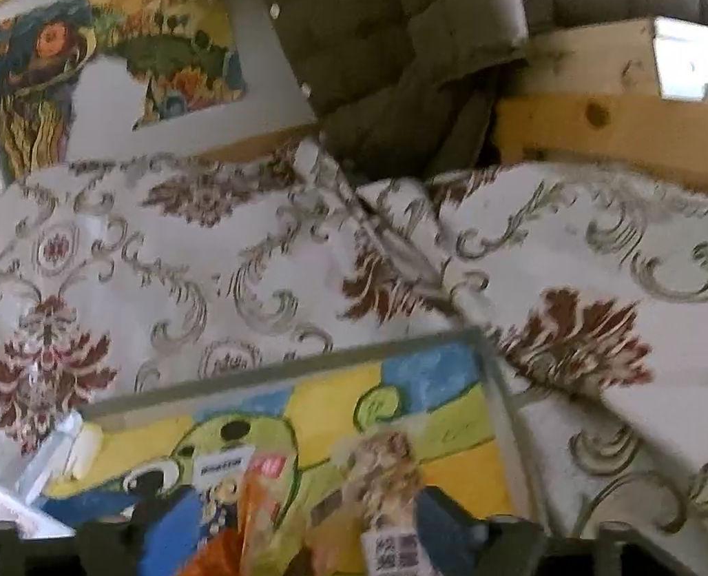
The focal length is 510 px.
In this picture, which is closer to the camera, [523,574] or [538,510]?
[523,574]

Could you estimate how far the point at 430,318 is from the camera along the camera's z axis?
1.332ft

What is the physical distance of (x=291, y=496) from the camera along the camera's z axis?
289mm

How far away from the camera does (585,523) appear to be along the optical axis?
0.202 metres

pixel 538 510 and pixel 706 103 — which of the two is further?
pixel 706 103

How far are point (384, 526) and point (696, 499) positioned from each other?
139 mm

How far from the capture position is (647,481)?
199 millimetres

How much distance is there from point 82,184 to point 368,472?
1.987 ft

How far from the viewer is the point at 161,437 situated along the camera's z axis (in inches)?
14.86

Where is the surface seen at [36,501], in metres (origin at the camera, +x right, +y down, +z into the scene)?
(-0.246, 0.158, 0.314)

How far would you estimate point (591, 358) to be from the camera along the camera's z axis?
0.839ft

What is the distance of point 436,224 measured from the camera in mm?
478

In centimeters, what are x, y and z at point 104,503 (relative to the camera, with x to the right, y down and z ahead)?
(-18.5, 15.5, 32.1)

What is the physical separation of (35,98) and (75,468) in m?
0.848

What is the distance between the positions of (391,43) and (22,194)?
563 millimetres

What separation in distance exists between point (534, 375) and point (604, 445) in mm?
80

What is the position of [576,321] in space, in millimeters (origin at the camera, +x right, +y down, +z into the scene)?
(144, 17, 310)

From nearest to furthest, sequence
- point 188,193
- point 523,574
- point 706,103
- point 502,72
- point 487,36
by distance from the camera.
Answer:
point 523,574 < point 706,103 < point 487,36 < point 502,72 < point 188,193

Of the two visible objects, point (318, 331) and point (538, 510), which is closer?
point (538, 510)

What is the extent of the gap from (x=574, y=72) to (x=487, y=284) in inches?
9.60

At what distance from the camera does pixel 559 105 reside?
452 millimetres

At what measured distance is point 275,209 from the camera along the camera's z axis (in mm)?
605

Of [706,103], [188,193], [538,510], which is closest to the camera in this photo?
[538,510]
